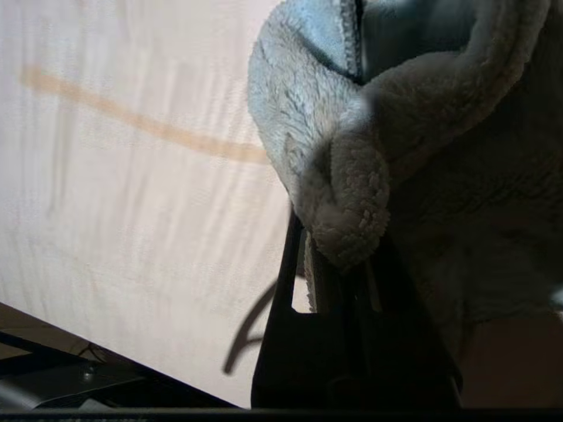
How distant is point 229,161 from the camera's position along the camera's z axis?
0.198 m

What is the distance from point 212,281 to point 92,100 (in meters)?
0.120

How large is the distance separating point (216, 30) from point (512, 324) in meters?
0.198

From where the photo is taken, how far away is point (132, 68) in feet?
0.642

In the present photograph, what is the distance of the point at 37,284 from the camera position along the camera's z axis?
27.8 centimetres

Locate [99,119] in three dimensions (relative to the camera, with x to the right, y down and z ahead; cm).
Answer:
(-9.9, -5.0, 21.3)

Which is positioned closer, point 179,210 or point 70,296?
point 179,210

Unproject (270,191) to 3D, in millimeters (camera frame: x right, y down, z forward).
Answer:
(-6, -10, 197)

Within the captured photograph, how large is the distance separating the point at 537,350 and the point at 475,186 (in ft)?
0.356

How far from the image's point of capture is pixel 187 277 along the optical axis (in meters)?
0.235

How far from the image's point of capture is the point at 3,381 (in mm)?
379

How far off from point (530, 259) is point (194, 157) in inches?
6.50

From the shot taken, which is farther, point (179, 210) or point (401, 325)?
point (179, 210)

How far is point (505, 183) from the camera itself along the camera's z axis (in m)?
0.131

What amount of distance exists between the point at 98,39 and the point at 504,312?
23.7 cm

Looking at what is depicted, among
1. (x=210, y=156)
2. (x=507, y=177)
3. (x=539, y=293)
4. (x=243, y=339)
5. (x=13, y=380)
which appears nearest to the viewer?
(x=507, y=177)

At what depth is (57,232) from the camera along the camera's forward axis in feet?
0.834

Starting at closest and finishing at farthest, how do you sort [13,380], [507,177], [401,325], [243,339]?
[401,325]
[507,177]
[243,339]
[13,380]

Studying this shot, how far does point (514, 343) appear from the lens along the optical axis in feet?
0.590

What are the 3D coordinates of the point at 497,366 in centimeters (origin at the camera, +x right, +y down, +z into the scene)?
(11.0, 8.0, 18.7)

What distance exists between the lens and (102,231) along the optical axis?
0.242 m

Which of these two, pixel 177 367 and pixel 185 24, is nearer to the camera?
pixel 185 24

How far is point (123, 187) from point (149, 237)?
0.106 ft
